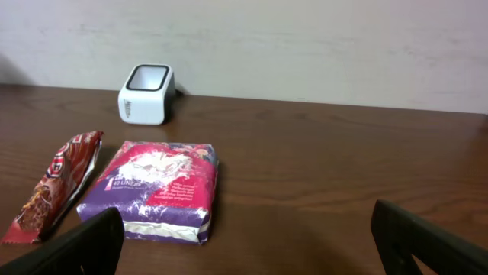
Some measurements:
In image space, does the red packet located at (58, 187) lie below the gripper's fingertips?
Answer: No.
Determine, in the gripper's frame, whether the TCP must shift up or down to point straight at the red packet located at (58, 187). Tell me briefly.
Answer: You'd move down.
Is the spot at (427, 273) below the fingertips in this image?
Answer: Yes.
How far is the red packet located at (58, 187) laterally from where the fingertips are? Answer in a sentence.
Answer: For the fingers to line up with the red packet located at (58, 187), the hand should shift 21.0 centimeters left.
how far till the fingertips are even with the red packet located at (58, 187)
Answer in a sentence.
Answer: Measured along the approach axis, the fingertips are short of the red packet located at (58, 187) by 15.7 centimeters.
